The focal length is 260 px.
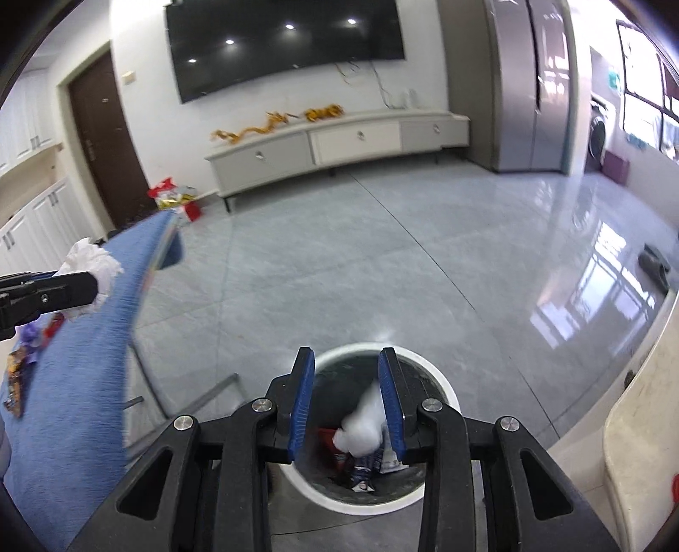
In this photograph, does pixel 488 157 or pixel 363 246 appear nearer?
pixel 363 246

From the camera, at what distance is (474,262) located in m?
0.86

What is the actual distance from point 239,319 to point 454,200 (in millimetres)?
1158

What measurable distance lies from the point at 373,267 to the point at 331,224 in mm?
376

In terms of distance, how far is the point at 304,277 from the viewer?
3.032 feet

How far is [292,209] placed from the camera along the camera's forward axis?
1373mm

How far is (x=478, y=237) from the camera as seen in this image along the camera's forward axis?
974 mm

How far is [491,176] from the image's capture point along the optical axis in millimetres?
1471

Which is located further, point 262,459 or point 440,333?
point 440,333

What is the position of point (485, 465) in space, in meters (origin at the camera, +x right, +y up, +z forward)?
(0.047, -0.059, 0.063)

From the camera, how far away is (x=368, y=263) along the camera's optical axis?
93.4 cm

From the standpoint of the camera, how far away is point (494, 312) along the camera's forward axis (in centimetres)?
69.2

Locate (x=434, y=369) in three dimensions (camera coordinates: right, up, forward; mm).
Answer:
(124, -111, 335)

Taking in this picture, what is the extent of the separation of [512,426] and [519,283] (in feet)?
2.89

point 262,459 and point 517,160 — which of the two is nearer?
point 262,459

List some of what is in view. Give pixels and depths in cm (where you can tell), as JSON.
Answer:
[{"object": "bin", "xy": [444, 384], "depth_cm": 31.4}, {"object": "TV cabinet", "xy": [340, 142], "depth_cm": 142.6}, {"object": "clear plastic bag", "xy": [363, 423]}]

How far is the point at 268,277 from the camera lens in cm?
95.4

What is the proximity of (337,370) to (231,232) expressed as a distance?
1162 millimetres
